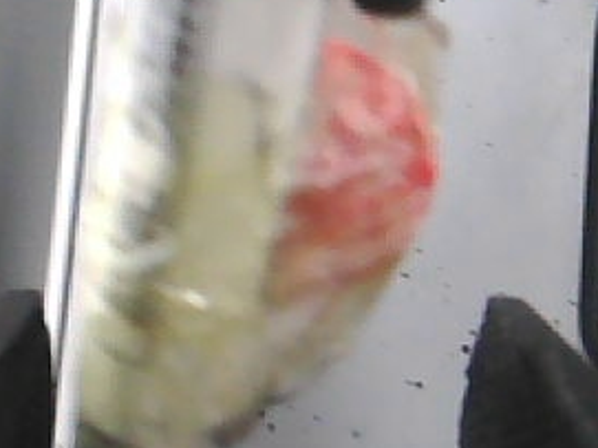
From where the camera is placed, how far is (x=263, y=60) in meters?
0.073

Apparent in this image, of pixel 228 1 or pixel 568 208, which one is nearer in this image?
pixel 228 1

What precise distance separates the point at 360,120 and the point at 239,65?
0.064 feet

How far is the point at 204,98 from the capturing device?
7.4cm

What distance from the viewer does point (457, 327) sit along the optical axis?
101.2 centimetres

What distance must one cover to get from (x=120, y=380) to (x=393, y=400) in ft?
3.137

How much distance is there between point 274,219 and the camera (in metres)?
0.086

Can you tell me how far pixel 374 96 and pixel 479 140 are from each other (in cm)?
91.8

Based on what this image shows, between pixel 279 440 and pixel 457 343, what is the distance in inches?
7.50

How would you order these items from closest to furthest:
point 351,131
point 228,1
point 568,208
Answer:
point 228,1 → point 351,131 → point 568,208

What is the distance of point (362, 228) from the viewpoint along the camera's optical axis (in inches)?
3.87

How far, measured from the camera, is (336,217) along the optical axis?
9.4cm

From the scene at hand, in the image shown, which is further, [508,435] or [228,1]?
[508,435]

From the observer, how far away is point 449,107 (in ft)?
3.265

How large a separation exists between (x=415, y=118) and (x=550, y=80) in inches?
35.81

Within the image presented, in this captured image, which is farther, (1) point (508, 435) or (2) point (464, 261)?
(2) point (464, 261)

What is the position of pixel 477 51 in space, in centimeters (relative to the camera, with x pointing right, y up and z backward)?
(16.3, 15.6, -98.5)

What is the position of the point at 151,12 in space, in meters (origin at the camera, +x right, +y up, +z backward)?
(-0.010, 0.014, -0.070)

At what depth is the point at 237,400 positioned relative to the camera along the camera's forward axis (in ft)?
0.318

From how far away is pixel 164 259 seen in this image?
0.082 m

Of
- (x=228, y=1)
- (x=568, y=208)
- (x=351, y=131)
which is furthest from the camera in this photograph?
(x=568, y=208)

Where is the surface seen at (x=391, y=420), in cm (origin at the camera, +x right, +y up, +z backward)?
(8.3, -17.5, -103.1)
